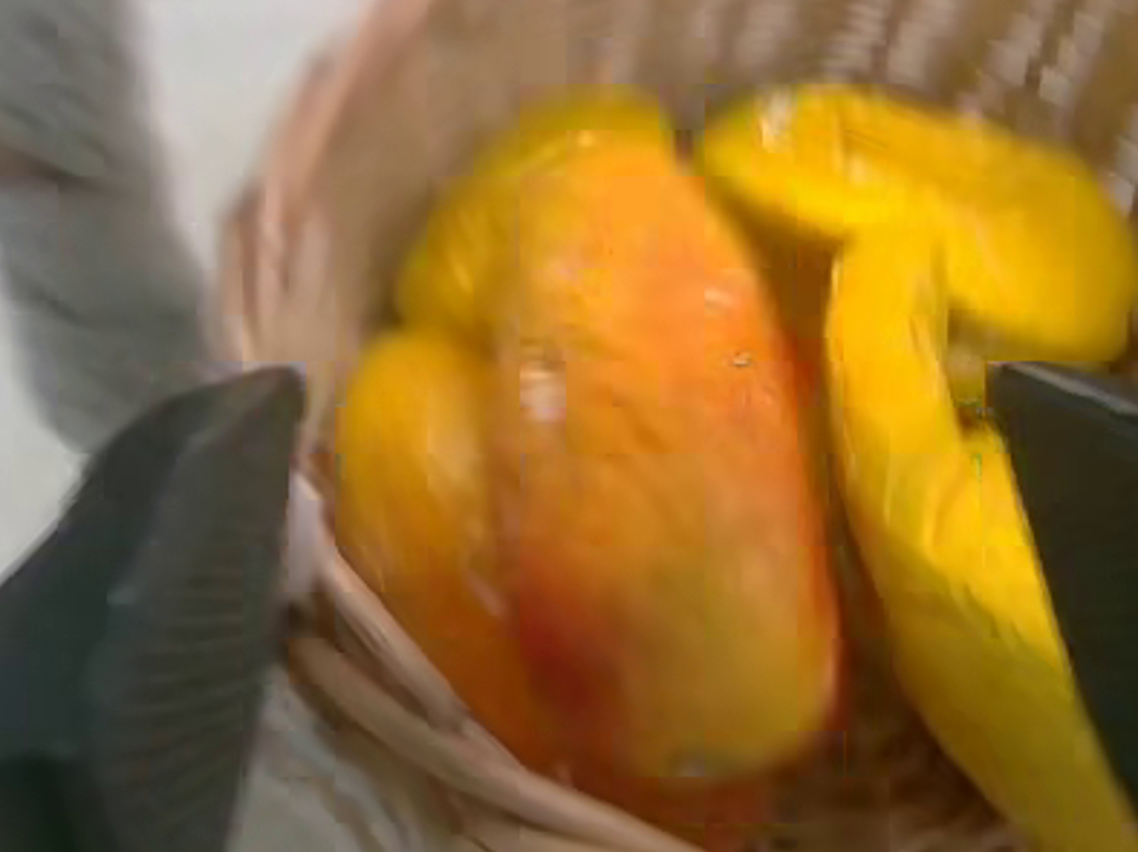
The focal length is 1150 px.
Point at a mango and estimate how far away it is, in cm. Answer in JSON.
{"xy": [657, 495], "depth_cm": 15.7}
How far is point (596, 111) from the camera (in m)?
0.27
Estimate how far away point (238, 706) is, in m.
0.08
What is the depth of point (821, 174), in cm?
24.2
